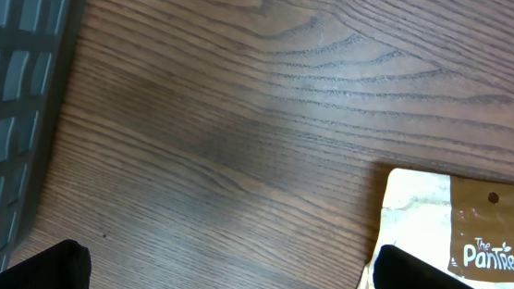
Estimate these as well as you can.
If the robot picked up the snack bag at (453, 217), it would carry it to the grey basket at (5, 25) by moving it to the left in the frame.
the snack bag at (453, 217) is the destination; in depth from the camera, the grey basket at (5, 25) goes farther
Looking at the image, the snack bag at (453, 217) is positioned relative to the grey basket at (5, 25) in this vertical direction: down.
